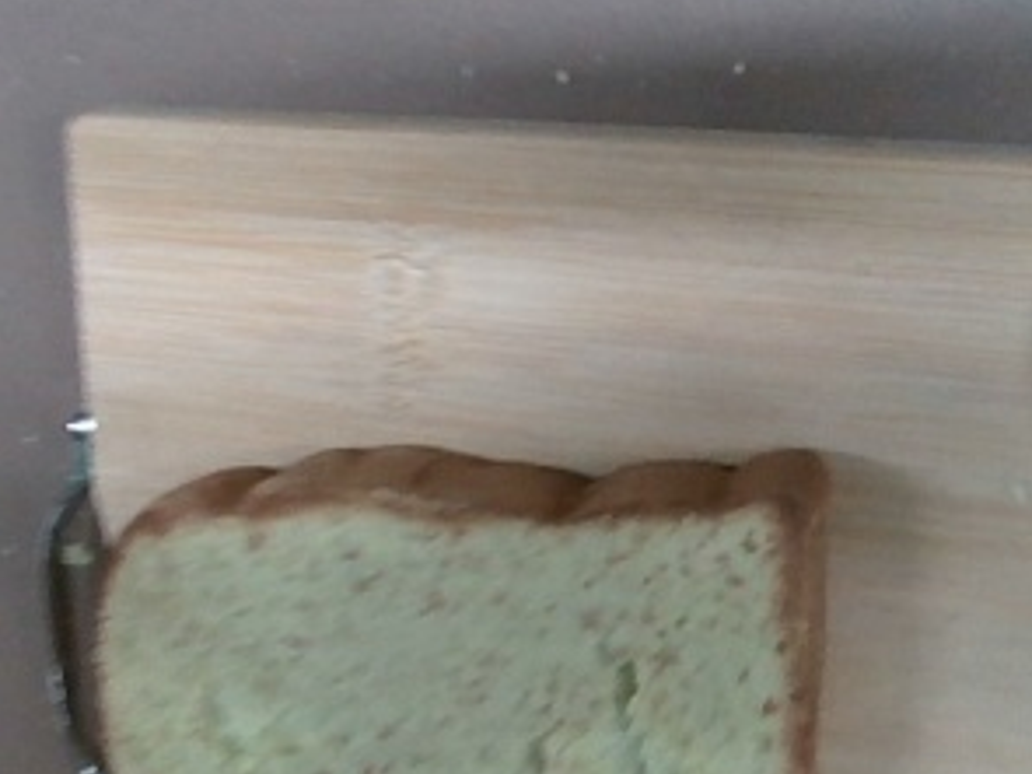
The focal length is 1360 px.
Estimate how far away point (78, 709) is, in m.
0.321
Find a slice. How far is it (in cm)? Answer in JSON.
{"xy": [460, 733], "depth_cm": 25.1}
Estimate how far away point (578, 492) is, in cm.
24.1
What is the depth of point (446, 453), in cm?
25.5
